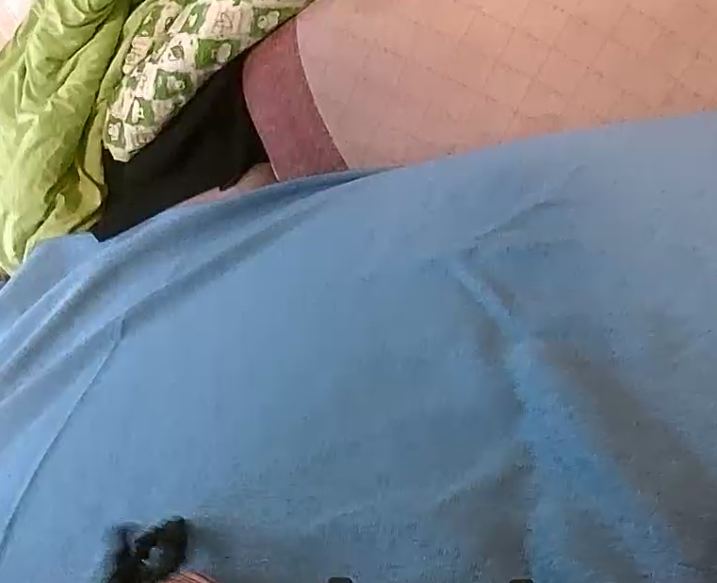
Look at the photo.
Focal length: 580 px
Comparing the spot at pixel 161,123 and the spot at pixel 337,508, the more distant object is the spot at pixel 161,123.
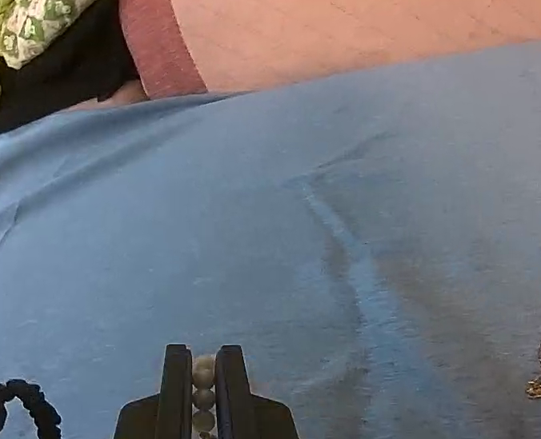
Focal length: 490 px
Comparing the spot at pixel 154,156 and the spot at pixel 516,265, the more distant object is the spot at pixel 154,156.
